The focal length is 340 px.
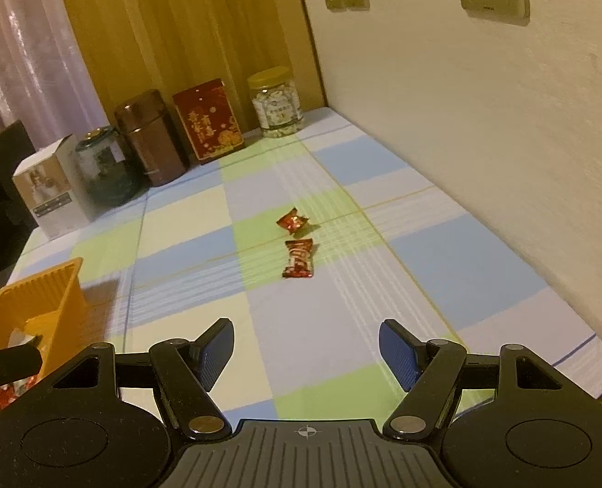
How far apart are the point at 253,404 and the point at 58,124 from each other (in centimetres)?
167.0

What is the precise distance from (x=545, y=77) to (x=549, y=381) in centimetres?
26.4

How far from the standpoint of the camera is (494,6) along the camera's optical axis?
8.41 inches

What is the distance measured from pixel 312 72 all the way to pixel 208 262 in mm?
549

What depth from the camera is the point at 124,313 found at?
427 mm

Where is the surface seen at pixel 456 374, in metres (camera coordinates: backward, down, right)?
(-0.074, 0.032, 0.038)

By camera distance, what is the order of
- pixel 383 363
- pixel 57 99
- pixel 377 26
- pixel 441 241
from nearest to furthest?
pixel 383 363 < pixel 441 241 < pixel 377 26 < pixel 57 99

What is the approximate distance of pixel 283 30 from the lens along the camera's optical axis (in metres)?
0.677

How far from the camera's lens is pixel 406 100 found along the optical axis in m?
0.458

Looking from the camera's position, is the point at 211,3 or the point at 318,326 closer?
the point at 318,326

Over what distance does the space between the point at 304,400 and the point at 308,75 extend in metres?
0.722

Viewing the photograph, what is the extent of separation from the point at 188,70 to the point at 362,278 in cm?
60.9

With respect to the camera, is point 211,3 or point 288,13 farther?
point 288,13

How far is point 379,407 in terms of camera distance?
0.848 feet

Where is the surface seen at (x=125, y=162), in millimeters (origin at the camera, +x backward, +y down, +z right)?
(-664, -176, -380)

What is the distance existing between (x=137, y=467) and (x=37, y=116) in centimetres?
186.4

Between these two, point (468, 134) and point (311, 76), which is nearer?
point (468, 134)

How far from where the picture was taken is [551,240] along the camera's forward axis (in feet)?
0.905

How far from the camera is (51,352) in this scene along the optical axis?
1.014ft

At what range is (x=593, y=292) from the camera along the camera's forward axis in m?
0.231

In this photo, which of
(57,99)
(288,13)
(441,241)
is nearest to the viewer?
(441,241)

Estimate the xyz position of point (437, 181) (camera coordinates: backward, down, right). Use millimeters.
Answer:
(-468, -91, 197)

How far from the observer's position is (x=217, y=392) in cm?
30.5
